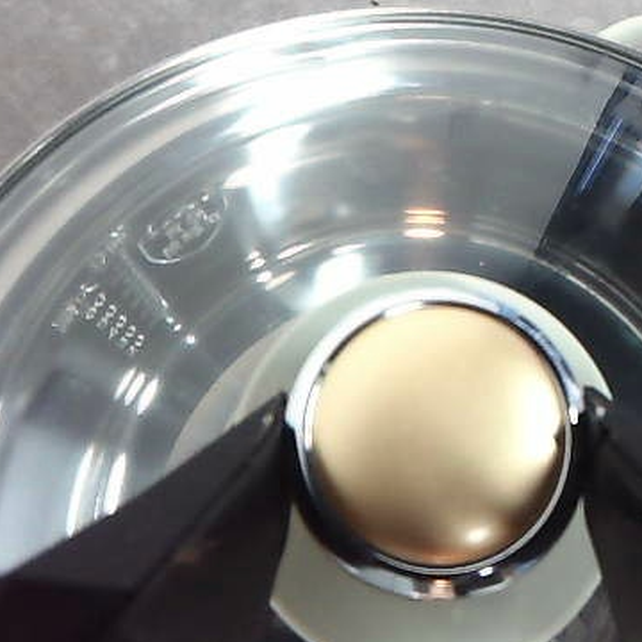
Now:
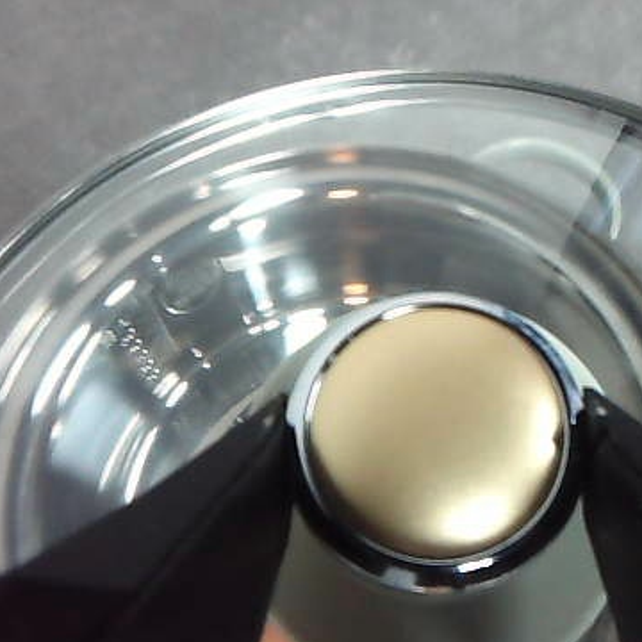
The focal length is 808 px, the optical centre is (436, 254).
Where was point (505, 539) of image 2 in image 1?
moved
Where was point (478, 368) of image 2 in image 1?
moved
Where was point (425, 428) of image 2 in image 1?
moved
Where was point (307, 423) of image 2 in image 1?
moved
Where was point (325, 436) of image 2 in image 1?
moved
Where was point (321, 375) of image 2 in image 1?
moved
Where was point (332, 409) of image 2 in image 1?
moved
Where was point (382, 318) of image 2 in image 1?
moved
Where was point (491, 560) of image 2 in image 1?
moved
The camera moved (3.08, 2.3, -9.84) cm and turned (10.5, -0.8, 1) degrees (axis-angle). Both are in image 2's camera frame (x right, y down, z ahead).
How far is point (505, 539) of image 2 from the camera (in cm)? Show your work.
Match in image 1: it moved, so can't triangulate
Depth ≈ 10.8 cm
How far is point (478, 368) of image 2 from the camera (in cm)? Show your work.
Match in image 1: it moved, so can't triangulate
Depth ≈ 11.8 cm
